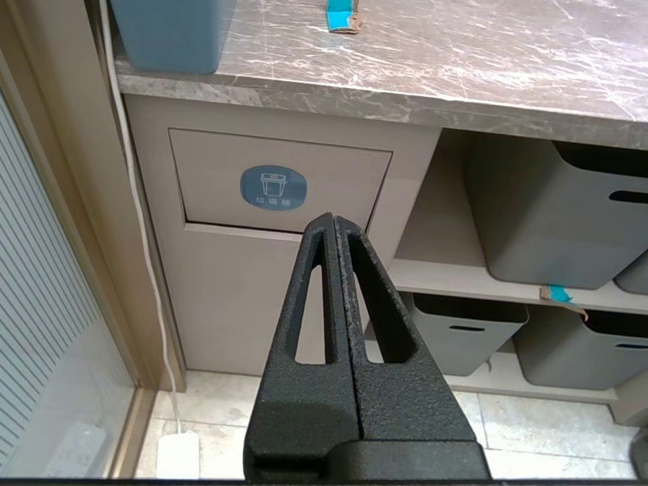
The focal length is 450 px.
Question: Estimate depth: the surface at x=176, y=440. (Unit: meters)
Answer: 1.037 meters

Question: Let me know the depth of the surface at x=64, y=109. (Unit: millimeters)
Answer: 503 millimeters

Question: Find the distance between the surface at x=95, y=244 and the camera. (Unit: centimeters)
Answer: 66.9 centimeters

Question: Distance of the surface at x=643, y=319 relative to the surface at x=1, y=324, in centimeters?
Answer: 131.2 centimeters

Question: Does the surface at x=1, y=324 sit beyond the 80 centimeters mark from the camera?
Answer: no

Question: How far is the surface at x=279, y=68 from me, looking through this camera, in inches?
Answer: 20.2 inches

